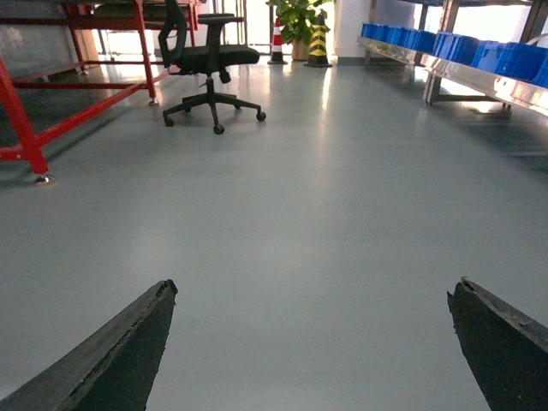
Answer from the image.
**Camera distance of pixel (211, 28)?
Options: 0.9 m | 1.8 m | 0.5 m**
1.8 m

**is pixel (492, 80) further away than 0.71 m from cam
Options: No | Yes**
Yes

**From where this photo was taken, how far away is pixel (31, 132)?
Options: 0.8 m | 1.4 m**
1.4 m

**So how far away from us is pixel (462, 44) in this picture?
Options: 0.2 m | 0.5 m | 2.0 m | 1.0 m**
2.0 m

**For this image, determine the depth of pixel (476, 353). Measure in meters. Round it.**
0.1 m

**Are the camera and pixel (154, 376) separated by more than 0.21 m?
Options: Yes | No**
No

